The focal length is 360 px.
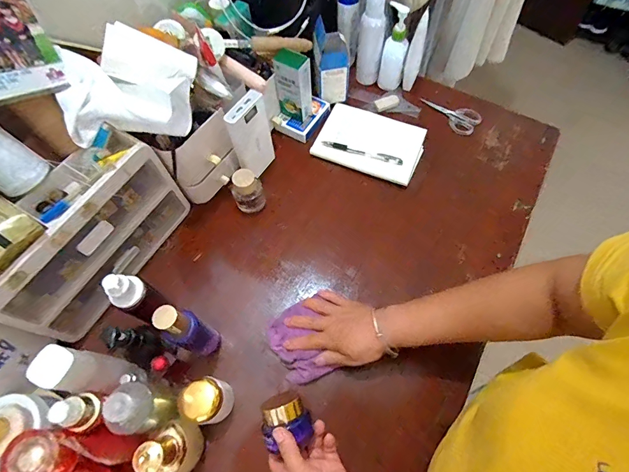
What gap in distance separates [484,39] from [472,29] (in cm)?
3.9

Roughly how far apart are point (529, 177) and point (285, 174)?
47.2cm

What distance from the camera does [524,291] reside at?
0.402m

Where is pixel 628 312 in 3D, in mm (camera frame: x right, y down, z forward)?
(216, 52, 237)

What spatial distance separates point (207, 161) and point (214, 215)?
99 mm

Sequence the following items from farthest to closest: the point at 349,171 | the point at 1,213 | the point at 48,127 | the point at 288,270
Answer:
the point at 349,171
the point at 288,270
the point at 48,127
the point at 1,213

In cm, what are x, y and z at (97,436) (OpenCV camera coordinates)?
(-23.3, 21.6, 39.7)

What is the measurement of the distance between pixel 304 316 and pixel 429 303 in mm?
189

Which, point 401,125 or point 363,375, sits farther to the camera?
point 401,125

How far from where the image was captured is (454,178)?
2.239 feet

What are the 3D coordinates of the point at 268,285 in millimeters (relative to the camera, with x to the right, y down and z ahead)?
(-76, 83, 605)

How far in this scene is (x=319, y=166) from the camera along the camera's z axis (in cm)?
68.8

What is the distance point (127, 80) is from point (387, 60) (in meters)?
0.489

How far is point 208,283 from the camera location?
61.8 centimetres

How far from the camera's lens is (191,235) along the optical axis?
0.632m

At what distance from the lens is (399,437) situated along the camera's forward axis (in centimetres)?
50.5

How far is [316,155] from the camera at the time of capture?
0.693 meters

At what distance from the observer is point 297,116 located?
2.314ft

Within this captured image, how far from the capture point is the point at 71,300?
524 millimetres

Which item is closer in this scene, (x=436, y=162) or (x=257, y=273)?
(x=257, y=273)

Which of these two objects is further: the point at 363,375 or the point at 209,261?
the point at 209,261

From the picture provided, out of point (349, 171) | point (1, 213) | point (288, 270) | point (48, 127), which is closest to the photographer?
point (1, 213)

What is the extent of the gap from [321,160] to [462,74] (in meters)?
0.581
